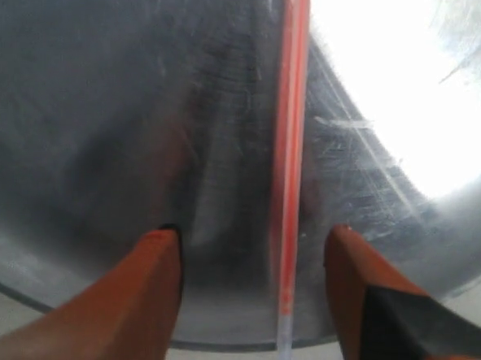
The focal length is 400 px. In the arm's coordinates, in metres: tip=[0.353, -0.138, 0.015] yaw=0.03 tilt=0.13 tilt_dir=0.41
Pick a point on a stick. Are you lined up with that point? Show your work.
Stick: at (289, 157)
Where the gripper would land: (250, 218)
Offset right in the picture ≈ 0.013 m
Offset up in the picture ≈ 0.022 m
Picture right, in the arm's axes = (cos(yaw), sin(yaw)) = (cos(0.03), sin(0.03)) = (1.000, 0.030)
Picture up, in the arm's axes = (-sin(yaw), cos(yaw)) = (-0.030, 1.000)
Move = offset right · picture right + offset up · picture up = 0.013 · (1.000, 0.030) + 0.022 · (-0.030, 1.000) = (0.012, 0.022) m
New position = tip + move = (0.353, -0.138) + (0.012, 0.022) = (0.365, -0.116) m
Distance to move = √(0.012² + 0.022²) = 0.025 m
Lined up (within 0.02 m)? 0.025 ≥ 0.02, so no
